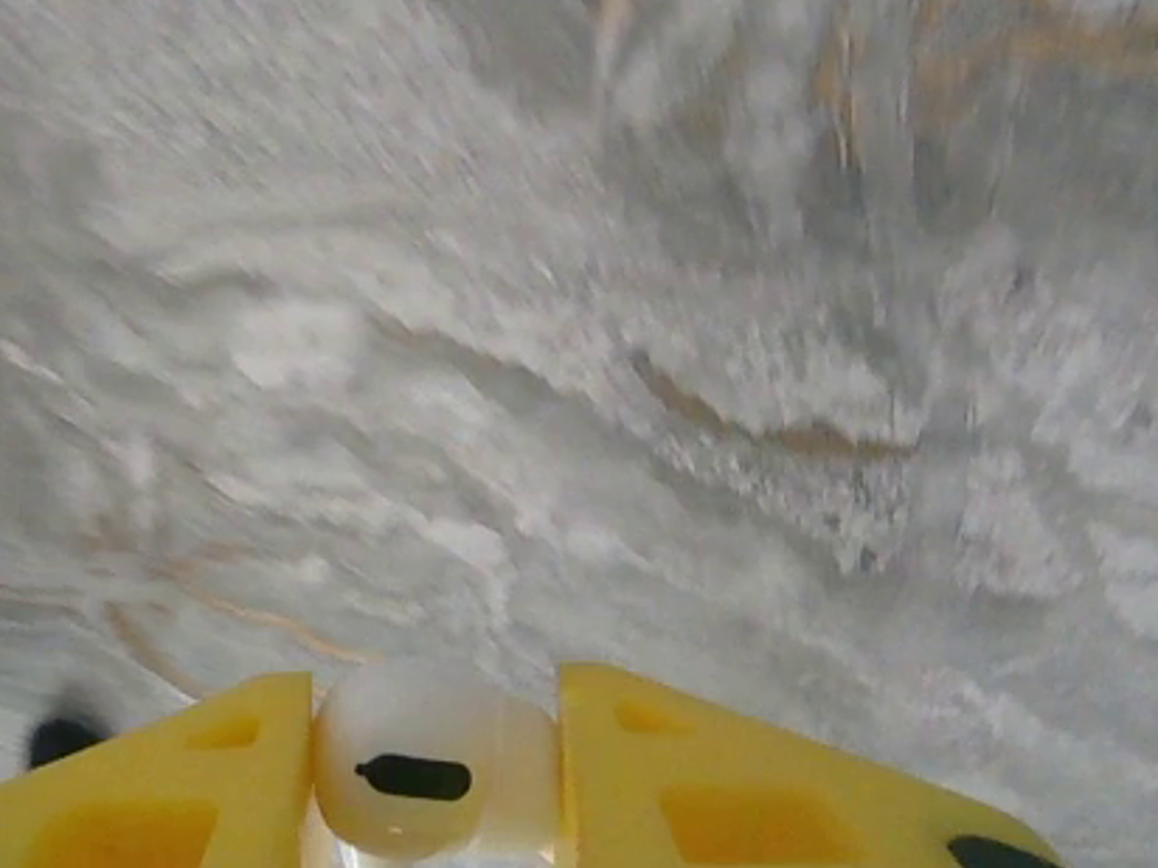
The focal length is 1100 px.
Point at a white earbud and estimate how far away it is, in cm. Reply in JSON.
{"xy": [434, 762], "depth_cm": 8.0}
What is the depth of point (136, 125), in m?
0.186
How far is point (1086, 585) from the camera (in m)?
0.143
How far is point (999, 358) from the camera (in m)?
0.145
